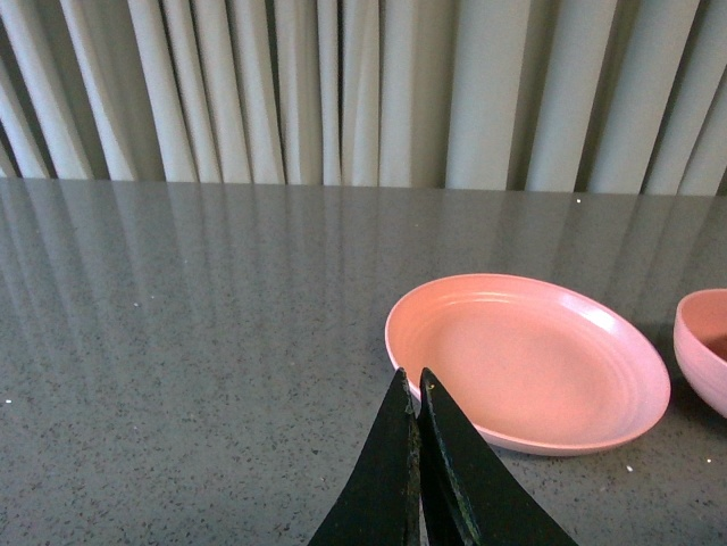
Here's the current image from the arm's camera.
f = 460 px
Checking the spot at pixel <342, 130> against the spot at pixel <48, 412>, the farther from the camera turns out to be the spot at pixel <342, 130>.
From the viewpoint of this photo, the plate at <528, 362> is 0.349m away.
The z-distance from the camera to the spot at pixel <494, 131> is 0.678m.
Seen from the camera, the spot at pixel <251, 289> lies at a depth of 0.449m.
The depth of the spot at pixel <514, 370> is 0.341m.
